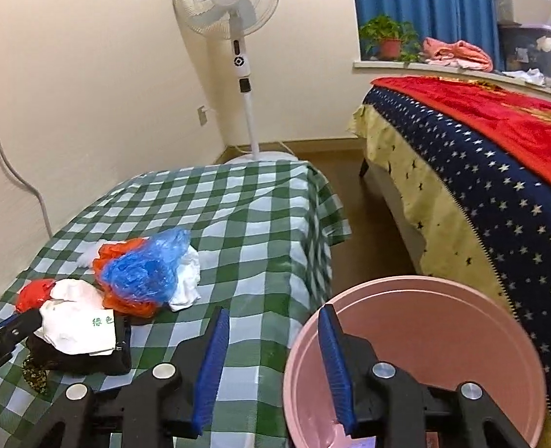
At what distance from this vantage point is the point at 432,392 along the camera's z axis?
2.62 inches

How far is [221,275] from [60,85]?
55.2 cm

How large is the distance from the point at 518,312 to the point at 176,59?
1282 mm

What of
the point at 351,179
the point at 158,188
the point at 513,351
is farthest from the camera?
the point at 351,179

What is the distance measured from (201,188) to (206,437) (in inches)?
17.87

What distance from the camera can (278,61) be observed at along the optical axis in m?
1.375

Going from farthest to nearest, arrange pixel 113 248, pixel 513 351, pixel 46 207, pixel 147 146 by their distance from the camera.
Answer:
pixel 147 146, pixel 46 207, pixel 113 248, pixel 513 351

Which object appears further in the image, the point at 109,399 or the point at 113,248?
the point at 113,248

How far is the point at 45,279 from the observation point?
12.98 inches

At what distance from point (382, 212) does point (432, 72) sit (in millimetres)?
942

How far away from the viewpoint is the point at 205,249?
1.229 feet

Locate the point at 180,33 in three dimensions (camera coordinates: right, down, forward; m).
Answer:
(-0.399, -0.821, 1.057)

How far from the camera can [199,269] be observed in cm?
33.9

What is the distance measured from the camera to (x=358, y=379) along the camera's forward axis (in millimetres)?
72

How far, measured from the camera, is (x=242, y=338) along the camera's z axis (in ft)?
0.809

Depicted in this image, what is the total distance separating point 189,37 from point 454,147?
1.240 m

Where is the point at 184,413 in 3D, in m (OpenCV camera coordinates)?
(-0.022, 0.046, 0.061)

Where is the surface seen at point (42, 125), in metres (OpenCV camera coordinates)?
(-0.454, -0.202, 0.435)

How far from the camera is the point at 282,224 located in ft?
1.306

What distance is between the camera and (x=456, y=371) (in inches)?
11.17

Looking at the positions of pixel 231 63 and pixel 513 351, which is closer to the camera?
pixel 513 351

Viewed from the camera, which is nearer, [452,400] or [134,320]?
[452,400]

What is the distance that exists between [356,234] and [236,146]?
949 mm
